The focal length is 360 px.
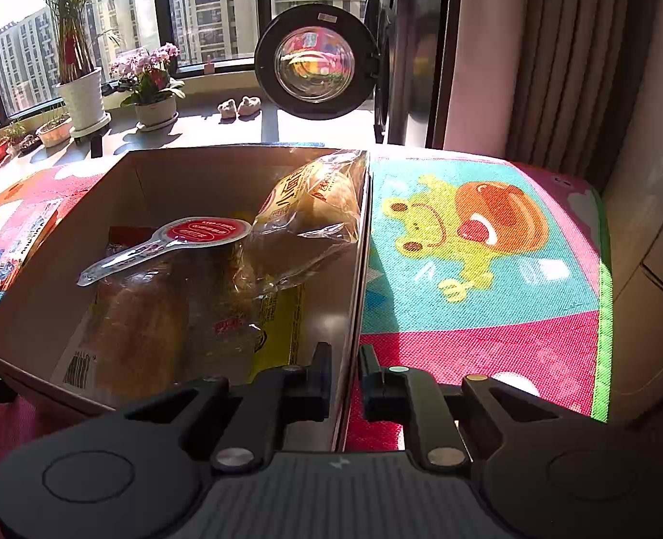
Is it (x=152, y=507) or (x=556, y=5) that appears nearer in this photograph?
(x=152, y=507)

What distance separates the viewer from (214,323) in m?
0.183

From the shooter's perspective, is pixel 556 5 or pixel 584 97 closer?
pixel 556 5

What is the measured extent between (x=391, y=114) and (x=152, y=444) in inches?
38.19

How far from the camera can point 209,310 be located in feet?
0.602

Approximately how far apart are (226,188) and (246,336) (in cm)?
10.1

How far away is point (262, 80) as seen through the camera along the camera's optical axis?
1.322 metres

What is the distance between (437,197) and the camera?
0.973ft

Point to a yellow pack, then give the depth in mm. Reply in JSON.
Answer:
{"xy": [278, 322], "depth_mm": 184}

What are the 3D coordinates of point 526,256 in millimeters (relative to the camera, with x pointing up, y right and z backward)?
(10, 149, -245)

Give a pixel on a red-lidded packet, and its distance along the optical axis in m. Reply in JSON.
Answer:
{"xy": [201, 233], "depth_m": 0.179}

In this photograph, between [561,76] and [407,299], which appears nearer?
[407,299]

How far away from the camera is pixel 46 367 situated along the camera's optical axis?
0.150 meters

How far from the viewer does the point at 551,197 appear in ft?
0.954

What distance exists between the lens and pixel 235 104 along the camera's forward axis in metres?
1.968

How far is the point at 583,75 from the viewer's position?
34.6cm

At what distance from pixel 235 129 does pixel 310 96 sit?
1.913 ft

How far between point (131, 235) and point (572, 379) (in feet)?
0.975

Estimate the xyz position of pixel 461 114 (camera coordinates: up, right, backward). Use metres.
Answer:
(0.222, 0.184, -0.457)
